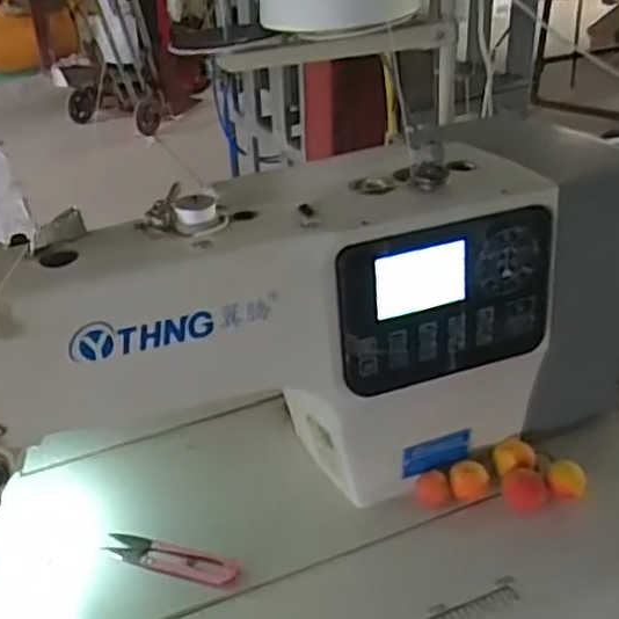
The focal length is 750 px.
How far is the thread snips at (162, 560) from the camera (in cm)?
52.1
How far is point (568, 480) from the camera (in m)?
0.522
